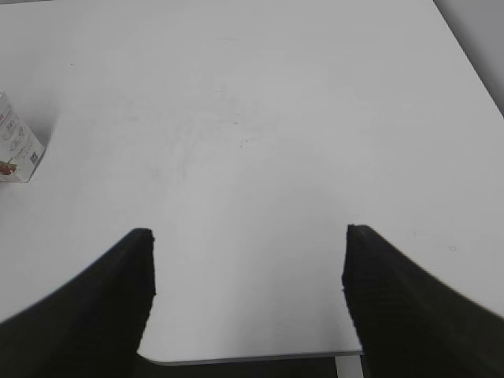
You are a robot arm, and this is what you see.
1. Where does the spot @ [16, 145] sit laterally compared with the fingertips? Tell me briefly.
Should be 9.5 inches to the left.
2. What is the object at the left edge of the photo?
A partly visible, pale boxy item with markings
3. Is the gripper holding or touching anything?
No, there is nothing between the gripper's fingers.
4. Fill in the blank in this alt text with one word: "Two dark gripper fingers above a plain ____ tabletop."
white
